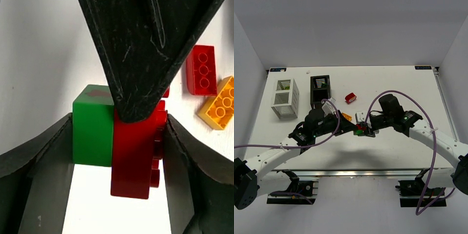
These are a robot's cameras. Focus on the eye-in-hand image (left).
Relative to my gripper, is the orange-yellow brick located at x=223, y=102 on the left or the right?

right

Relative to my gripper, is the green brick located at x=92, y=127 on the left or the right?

left

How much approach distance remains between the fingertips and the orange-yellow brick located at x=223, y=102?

122 millimeters

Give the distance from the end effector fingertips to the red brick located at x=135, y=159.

28 millimeters

